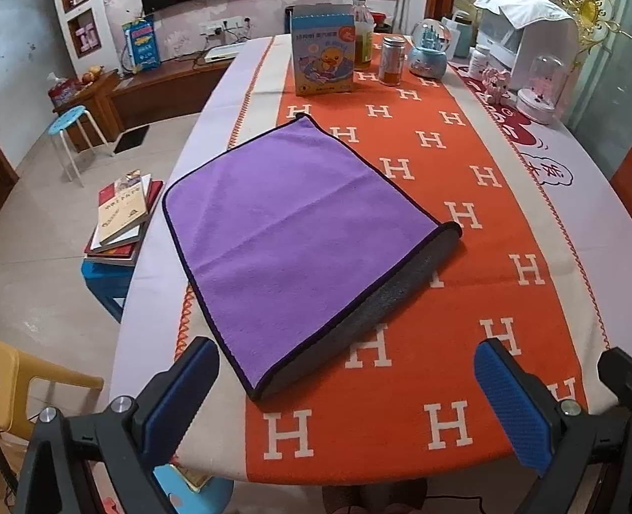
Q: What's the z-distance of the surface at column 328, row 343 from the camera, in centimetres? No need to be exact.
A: approximately 27cm
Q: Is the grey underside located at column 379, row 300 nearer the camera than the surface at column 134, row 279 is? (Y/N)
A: Y
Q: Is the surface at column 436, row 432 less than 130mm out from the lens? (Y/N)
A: N
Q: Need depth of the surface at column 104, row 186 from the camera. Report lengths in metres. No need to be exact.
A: approximately 1.62m
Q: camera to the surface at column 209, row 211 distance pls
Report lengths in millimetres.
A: approximately 391mm
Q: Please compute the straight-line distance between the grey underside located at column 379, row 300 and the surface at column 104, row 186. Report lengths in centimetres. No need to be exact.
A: approximately 203cm
